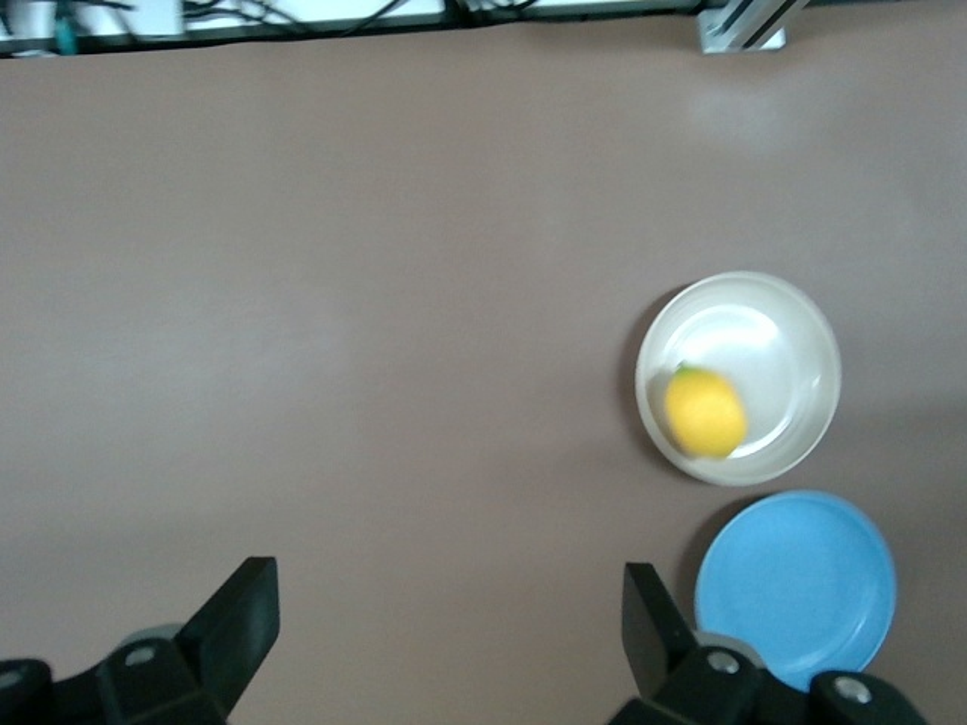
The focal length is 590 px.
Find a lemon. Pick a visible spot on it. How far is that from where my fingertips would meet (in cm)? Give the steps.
Where the fingertips would meet: pixel (451, 590), depth ≈ 16.4 cm
Lemon: pixel (703, 404), depth ≈ 51.0 cm
Forward = object depth - fingertip depth = 51.0 - 16.4 = 34.6 cm
Right of the fingertips ≈ 19.8 cm
Down from the fingertips ≈ -3.2 cm
Straight-line distance = √(forward² + right² + down²) = √(34.6² + 19.8² + (-3.2)²) = 40.0 cm
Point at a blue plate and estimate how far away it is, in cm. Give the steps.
Pixel: (797, 577)
Opposite edges: (721, 532), (884, 635)
Size in pixels = √((884 - 721)² + (635 - 532)²) = 193 px
Physical size ≈ 19.0 cm
Depth = focal length · physical size / size in pixels = 590 · 19.0 / 193 = 58.1 cm
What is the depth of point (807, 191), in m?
0.575
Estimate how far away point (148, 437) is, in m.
0.526
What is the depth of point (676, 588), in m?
0.567
